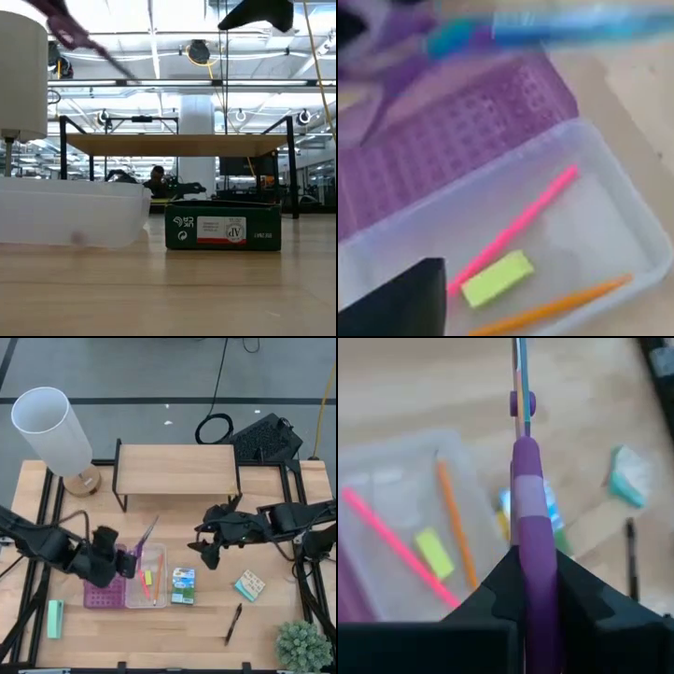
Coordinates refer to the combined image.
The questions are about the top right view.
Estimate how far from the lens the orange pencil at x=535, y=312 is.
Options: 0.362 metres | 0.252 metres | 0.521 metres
0.362 metres
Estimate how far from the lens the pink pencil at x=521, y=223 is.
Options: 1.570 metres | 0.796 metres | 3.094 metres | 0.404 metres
0.404 metres
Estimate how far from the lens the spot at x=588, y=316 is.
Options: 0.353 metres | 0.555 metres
0.353 metres
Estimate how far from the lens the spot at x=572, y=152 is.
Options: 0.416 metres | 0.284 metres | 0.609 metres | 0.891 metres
0.416 metres
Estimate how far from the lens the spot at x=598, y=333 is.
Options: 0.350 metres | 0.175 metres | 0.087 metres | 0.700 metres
0.350 metres
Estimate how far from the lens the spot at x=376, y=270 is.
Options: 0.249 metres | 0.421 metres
0.421 metres
